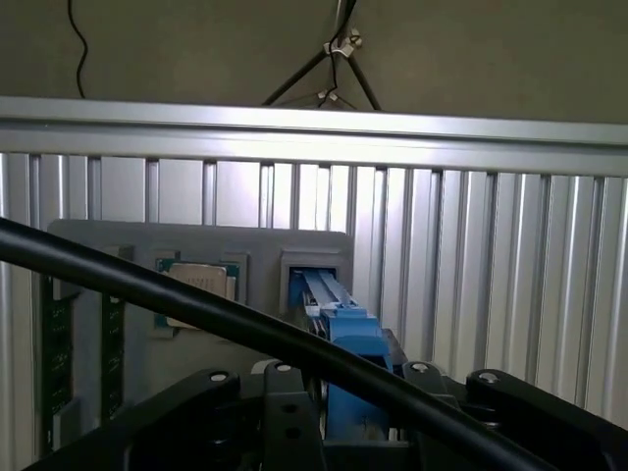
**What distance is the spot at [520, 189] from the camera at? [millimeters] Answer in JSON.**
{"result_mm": 279}

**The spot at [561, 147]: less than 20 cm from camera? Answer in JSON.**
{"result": false}

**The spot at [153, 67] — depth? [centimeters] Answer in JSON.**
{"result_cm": 106.4}

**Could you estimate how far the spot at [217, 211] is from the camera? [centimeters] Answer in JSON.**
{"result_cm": 26.8}

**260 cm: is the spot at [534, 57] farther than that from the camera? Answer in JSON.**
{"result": false}

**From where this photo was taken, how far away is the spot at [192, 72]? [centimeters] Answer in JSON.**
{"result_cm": 106.8}

